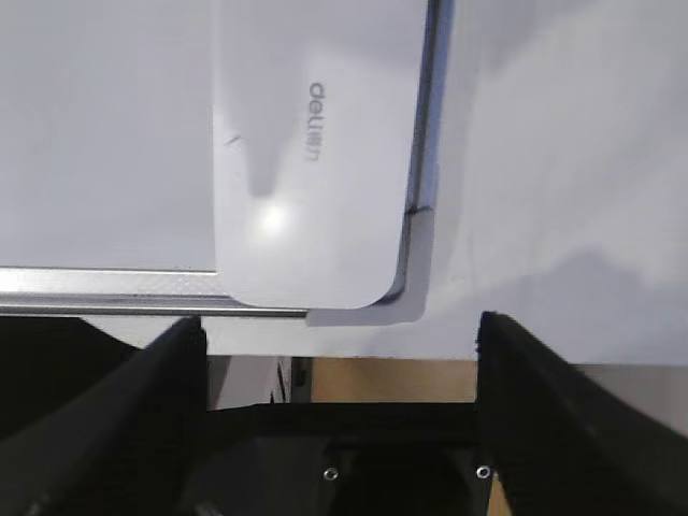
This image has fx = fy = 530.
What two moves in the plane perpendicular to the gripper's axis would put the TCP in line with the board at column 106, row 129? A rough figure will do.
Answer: Left by 8 cm / up by 3 cm.
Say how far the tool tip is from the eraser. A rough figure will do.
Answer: 6 cm.
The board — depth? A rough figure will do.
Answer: 19 cm.
